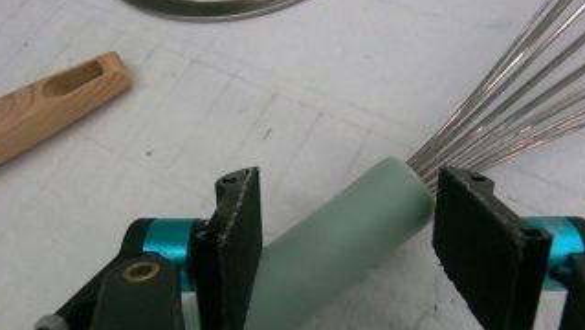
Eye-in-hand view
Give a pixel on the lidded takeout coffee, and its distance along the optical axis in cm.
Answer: No lidded takeout coffee visible.
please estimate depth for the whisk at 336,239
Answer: 9.8 cm.
